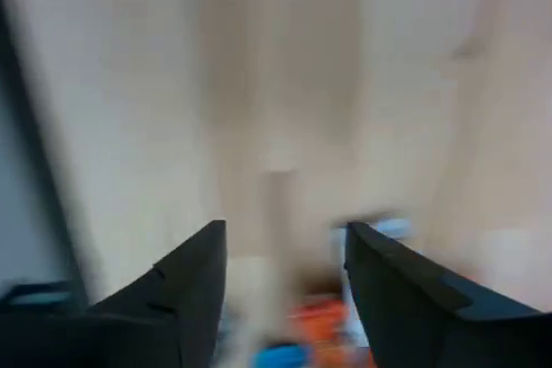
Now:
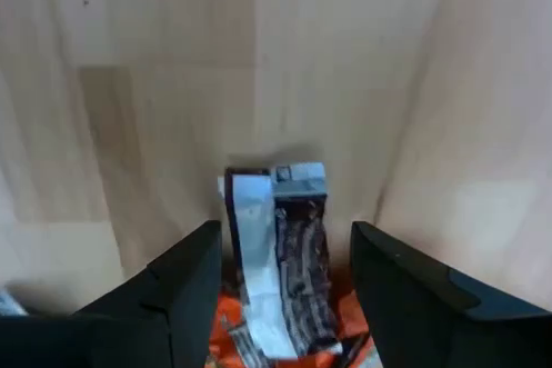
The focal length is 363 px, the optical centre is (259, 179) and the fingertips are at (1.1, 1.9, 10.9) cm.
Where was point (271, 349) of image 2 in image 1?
[363, 342]
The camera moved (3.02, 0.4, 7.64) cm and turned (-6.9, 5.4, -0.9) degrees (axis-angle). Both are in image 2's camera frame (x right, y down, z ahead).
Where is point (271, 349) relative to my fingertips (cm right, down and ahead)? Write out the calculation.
Match in image 1: (363, 342)
Lens distortion: small
With the camera's turn undone = (363, 342) rotated by (6.9, -5.4, 0.9) degrees = (321, 290)
Parallax in y = 290 − 349 = -59 px
Pixels from centre = 290 − 179 = 111 px
Depth = (focal length × move down − pixels from centre × move ahead) ÷ parallax = (363 × 0.4 − 111 × 7.64) ÷ (-59) = (145.2 − 848.04) ÷ (-59) = -702.84 ÷ (-59) = 11.9 cm
Right of the camera = (x − centre x) × depth ÷ focal length = (271 − 259) × 11.9 ÷ 363 = 0.4 cm
Down from the camera = (y − centre y) × depth ÷ focal length = (349 − 179) × 11.9 ÷ 363 = 5.6 cm
From the fingertips = (right, down, depth) − fingertips = (0.4, 5.6, 11.9) − (1.1, 1.9, 10.9) = (-0.7, 3.7, 1.0) cm
Between the fingers? no
